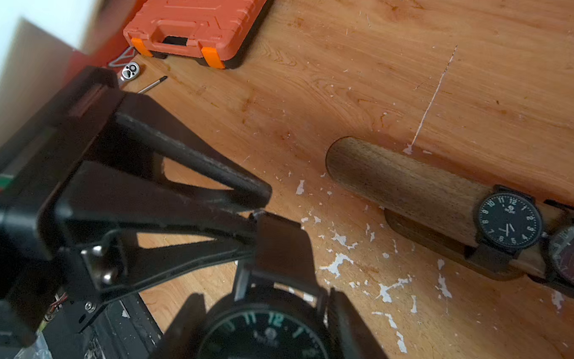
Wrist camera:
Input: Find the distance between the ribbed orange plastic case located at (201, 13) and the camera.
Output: 48.2 centimeters
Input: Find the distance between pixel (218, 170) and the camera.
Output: 13.6 centimeters
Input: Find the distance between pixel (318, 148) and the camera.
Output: 39.1 centimeters
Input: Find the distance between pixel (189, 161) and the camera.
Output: 13.1 centimeters
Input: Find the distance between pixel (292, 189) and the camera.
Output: 37.6 centimeters
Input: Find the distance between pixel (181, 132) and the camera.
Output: 12.6 centimeters
